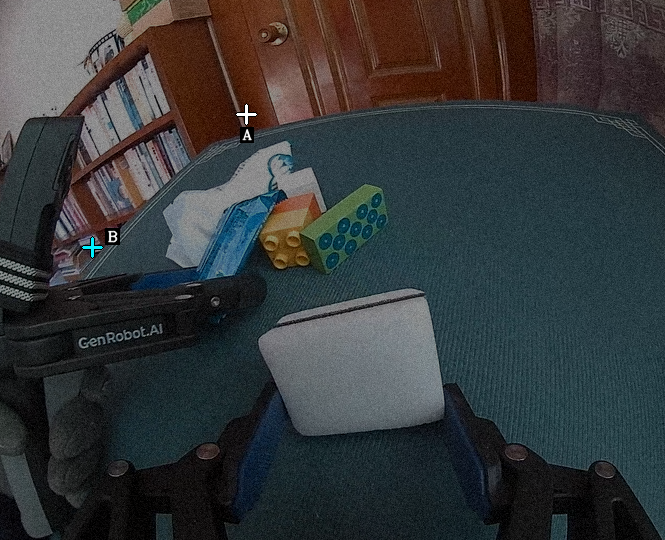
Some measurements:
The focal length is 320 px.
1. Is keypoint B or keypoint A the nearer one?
Keypoint A is closer.
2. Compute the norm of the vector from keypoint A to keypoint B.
1062mm
